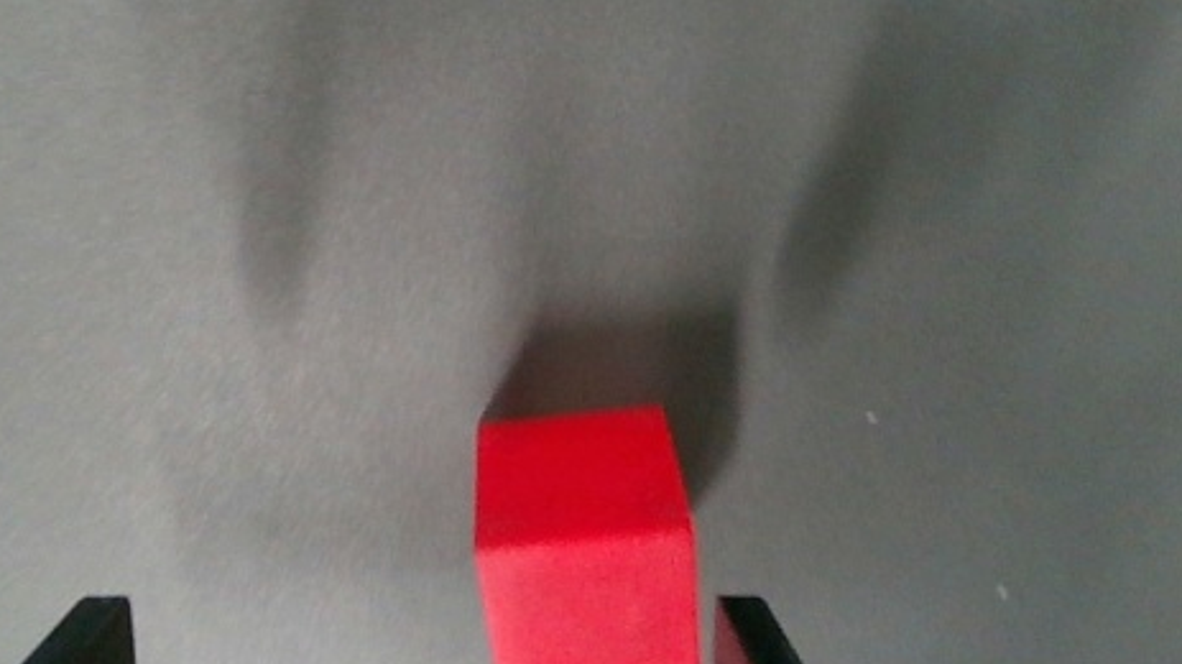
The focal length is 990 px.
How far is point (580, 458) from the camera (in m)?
0.173
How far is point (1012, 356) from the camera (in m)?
0.178
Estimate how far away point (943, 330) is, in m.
0.176
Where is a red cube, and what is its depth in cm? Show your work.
Position in the image: (583, 529)
Endpoints: (478, 563), (692, 544)
Span in pixels = √((692 - 478)² + (563 - 544)²) = 215 px
Real span ≈ 3.4 cm
Distance = focal length · real span / span in pixels = 990 · 3.4 / 215 = 15.7 cm
